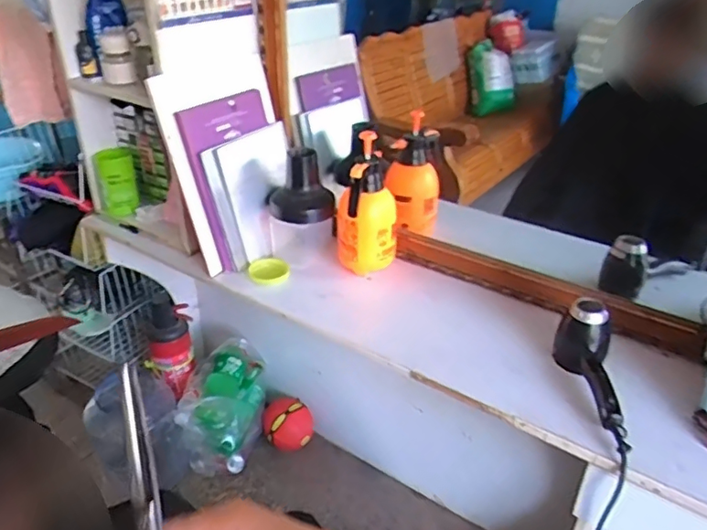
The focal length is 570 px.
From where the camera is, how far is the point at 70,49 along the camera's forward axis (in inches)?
52.33

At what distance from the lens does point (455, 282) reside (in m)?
1.209

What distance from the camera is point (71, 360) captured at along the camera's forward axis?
6.574ft

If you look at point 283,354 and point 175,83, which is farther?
point 283,354

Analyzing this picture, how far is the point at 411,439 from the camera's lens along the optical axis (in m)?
1.560

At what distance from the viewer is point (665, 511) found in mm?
819

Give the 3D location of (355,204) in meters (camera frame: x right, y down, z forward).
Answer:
(0.003, -0.124, 1.153)

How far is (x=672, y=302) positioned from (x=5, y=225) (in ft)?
5.873

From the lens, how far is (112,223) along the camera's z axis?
4.828ft

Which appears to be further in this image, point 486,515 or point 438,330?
point 486,515

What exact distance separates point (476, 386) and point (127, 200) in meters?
1.012

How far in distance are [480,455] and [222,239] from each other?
0.842 metres

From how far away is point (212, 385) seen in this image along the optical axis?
1632 millimetres

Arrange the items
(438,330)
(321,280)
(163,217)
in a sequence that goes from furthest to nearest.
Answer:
1. (163,217)
2. (321,280)
3. (438,330)

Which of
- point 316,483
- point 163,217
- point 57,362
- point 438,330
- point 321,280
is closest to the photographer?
point 438,330

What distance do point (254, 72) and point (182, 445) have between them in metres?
1.045

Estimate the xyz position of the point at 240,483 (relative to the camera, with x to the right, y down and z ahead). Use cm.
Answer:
(-33.5, 64.7, 166.1)

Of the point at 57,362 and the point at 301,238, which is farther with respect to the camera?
the point at 57,362

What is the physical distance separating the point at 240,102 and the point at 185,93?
0.142 m

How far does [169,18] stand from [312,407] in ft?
3.792

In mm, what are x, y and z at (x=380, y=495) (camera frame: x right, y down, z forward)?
(77, 652, 1603)

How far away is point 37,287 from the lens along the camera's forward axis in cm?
190.5

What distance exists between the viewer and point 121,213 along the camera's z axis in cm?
144.6
